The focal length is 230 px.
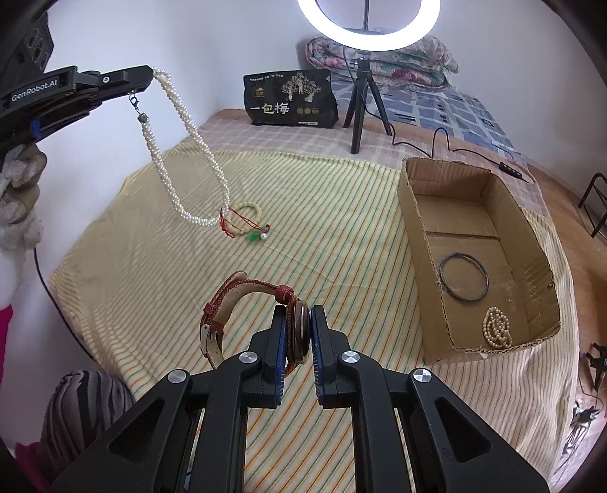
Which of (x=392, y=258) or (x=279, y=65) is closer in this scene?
(x=392, y=258)

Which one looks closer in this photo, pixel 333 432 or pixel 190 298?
pixel 333 432

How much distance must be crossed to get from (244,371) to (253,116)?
62.3cm

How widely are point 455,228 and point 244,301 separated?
28.8cm

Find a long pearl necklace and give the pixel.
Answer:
(208, 153)

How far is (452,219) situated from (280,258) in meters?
0.244

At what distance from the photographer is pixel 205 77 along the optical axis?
528 mm

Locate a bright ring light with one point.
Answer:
(367, 39)

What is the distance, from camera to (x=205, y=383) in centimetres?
6.4

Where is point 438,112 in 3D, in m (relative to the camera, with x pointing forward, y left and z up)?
(0.629, -0.513, 0.513)

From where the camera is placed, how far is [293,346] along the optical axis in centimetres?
10.0

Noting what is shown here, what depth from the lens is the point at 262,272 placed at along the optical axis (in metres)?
0.266

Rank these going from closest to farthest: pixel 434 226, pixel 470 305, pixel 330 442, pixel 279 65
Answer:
pixel 330 442 < pixel 470 305 < pixel 434 226 < pixel 279 65

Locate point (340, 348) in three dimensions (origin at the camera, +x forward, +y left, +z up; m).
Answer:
(0.082, -0.016, -0.037)

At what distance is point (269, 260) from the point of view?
10.82 inches

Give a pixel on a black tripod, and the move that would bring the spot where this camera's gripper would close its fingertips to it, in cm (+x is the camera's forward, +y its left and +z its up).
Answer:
(360, 110), offset (25.2, -11.9, 31.2)

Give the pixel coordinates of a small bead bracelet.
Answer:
[246,219]

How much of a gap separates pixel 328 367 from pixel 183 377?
0.049 metres

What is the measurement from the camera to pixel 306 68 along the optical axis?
3.264 ft

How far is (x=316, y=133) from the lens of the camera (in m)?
0.478

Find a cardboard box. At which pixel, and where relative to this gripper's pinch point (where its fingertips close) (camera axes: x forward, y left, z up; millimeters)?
(413, 243), offset (112, -129, 46)

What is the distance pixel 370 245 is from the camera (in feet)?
0.889

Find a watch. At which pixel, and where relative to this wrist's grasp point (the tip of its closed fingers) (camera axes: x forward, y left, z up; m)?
(299,329), offset (-0.027, 0.001, 0.002)
